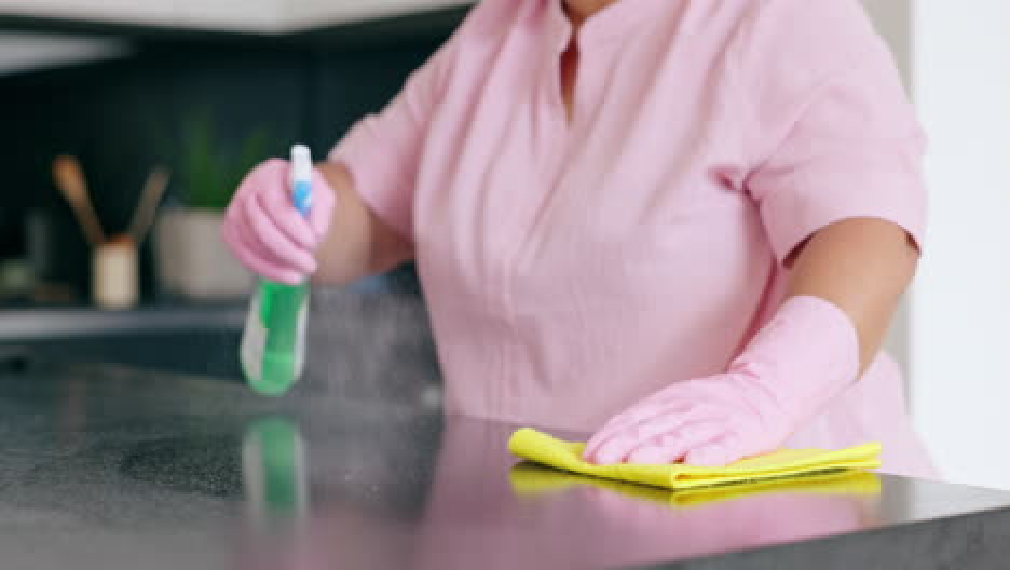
Query: Give an estimate of the overall length of the spray bottle. Give it in m.
Result: 0.24 metres.
Query: What is the length of the yellow cleaning cloth at (687, 471) at its widest or tallest, whichever is longer (m)?
Result: 0.28 metres.
Query: Can you estimate how long the utensil holder is (m)?
Result: 0.12 metres.
Query: Can you estimate how wide the utensil holder actually is (m)?
Result: 0.08 metres.
